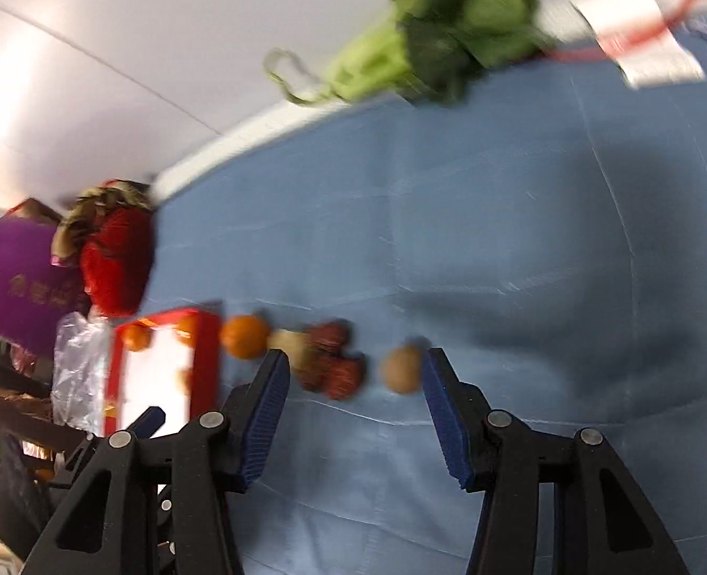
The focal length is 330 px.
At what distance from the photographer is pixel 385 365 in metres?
0.171

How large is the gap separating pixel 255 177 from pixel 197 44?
0.155 m

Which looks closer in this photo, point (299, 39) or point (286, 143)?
point (299, 39)

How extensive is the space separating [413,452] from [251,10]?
0.345 metres

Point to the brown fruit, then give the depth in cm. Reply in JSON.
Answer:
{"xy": [402, 369], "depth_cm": 16.2}

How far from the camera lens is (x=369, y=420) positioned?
181 mm

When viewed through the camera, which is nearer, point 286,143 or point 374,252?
point 374,252

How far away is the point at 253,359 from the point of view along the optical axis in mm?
241

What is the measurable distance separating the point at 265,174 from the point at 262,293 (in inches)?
4.58

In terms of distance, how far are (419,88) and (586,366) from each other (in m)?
0.202

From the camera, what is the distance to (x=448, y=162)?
0.603 ft

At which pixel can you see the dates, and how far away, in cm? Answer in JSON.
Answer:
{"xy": [336, 367], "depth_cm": 19.1}

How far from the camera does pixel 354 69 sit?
8.61 inches

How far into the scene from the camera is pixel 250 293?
262 mm

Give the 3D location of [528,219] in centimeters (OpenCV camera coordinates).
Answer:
(9.1, -3.4, 14.9)

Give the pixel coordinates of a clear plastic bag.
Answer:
[80, 369]

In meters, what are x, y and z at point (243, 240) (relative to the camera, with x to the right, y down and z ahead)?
(-0.100, -0.042, 0.282)

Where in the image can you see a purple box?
(19, 290)

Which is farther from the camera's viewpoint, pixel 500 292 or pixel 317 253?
pixel 317 253

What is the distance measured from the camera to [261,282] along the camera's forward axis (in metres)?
0.257

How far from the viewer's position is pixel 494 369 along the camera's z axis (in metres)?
0.146
